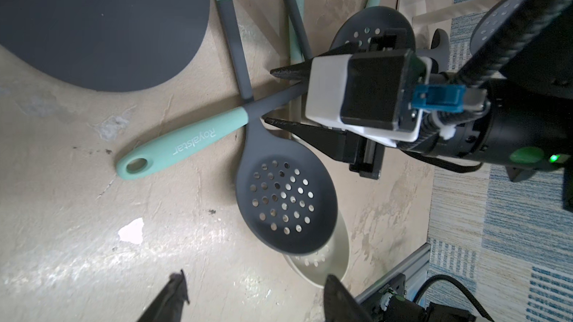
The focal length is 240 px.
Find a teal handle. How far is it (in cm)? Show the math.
Pixel: (178, 144)
Opposite edges: (117, 173), (246, 112)
Apparent size = sqrt((246 - 117)**2 + (173 - 112)**2) = 143 px
Actual size ~ 10.1 cm
Depth = focal length * actual size / apparent size = 240 * 10.1 / 143 = 17.0 cm
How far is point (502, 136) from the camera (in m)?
0.163
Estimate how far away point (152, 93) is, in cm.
16.8
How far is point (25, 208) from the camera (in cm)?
13.2
